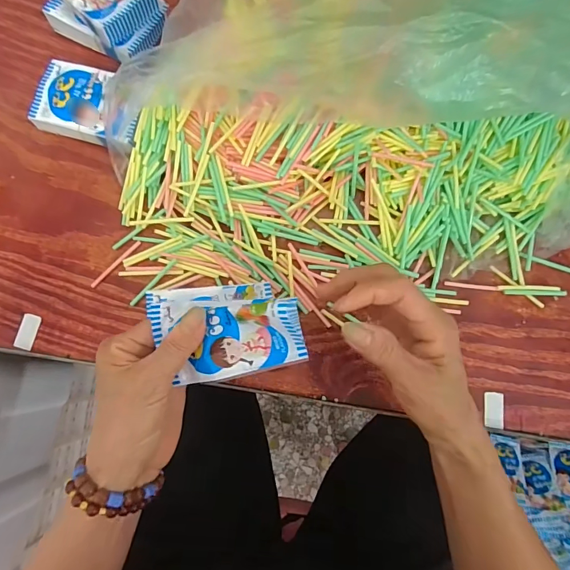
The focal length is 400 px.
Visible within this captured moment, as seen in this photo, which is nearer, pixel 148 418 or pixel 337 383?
pixel 148 418

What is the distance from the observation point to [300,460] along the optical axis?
0.933 meters

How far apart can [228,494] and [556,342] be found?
0.398m

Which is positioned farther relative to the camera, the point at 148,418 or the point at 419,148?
the point at 419,148

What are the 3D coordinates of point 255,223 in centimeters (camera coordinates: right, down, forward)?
(-2.8, -5.9, 38.1)

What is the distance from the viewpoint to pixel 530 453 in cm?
72.7

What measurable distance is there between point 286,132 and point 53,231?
0.822ft

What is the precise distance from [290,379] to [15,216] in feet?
1.046

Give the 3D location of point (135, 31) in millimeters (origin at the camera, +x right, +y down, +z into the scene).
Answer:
(-151, -257, 401)

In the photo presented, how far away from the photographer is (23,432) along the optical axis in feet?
1.519

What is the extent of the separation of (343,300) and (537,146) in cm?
25.5

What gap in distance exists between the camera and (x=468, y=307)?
37.5 centimetres

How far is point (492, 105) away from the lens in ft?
0.948

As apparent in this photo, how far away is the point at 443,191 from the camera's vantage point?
37.3 cm

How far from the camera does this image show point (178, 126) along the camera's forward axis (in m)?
0.380

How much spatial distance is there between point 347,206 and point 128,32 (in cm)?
28.2

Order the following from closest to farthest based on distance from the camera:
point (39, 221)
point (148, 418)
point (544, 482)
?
point (148, 418) → point (39, 221) → point (544, 482)

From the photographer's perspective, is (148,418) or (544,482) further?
(544,482)

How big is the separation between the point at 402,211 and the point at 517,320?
150 millimetres

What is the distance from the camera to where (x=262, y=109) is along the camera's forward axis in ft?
1.208

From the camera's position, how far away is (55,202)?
0.403 m

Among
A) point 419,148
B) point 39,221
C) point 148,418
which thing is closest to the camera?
point 148,418

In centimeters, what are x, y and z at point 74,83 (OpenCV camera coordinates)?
(-20.9, -20.1, 39.3)
